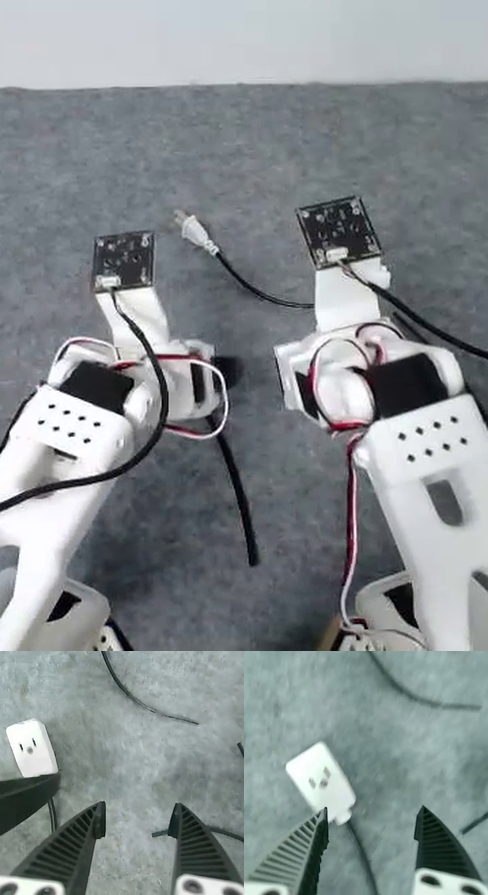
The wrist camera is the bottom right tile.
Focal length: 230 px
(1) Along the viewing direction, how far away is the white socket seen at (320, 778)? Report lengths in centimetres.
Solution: 15.5 centimetres
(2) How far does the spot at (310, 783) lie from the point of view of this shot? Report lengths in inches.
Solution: 6.0 inches
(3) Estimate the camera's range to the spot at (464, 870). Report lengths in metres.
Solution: 0.078 metres
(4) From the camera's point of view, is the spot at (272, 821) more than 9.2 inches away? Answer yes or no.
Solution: no
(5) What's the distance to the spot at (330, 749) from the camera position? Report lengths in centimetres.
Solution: 17.7 centimetres
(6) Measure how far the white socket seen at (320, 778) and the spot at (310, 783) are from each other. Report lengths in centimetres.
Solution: 0.8 centimetres
